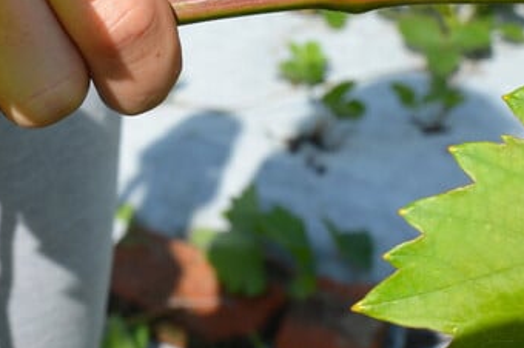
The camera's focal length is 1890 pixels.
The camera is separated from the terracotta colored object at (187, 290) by 102.5 cm.
